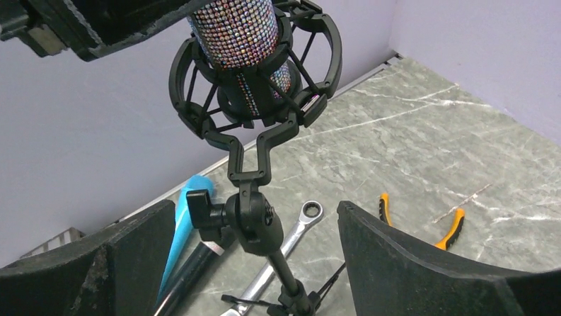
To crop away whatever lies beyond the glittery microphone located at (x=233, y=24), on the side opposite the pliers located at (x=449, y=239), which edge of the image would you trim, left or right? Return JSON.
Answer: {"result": "left"}
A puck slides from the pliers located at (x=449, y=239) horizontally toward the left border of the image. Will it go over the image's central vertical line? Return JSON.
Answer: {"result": "yes"}
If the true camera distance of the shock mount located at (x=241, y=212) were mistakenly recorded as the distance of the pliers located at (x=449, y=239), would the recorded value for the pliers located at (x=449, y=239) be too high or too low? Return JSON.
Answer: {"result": "too low"}
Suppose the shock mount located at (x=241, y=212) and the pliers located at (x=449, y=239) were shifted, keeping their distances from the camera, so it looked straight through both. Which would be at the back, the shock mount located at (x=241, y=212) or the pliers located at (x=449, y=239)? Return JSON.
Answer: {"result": "the pliers"}
